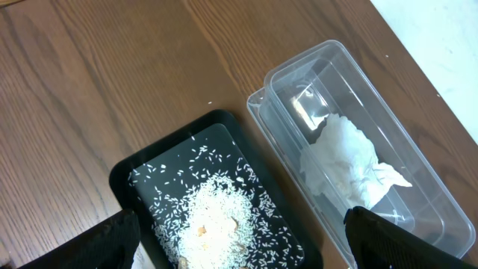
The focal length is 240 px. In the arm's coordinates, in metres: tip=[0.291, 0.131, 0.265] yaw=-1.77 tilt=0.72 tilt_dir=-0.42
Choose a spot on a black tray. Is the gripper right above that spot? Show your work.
Black tray: pixel (172, 146)
Going straight down, the gripper lands at: (203, 200)
Offset right in the picture ≈ -0.052 m
Offset up in the picture ≈ 0.078 m
Picture right, in the arm's axes = (cos(yaw), sin(yaw)) = (cos(-1.77), sin(-1.77)) = (-0.198, -0.980)
Picture up, in the arm's axes = (-sin(yaw), cos(yaw)) = (0.980, -0.198)
Move = offset right · picture right + offset up · picture up = -0.052 · (-0.198, -0.980) + 0.078 · (0.980, -0.198) = (0.087, 0.036) m
Target = tip + move = (0.291, 0.131) + (0.087, 0.036) = (0.378, 0.167) m
Length of the move = √(0.087² + 0.036²) = 0.094 m
Lined up (within 0.02 m)? 0.094 ≥ 0.02, so no
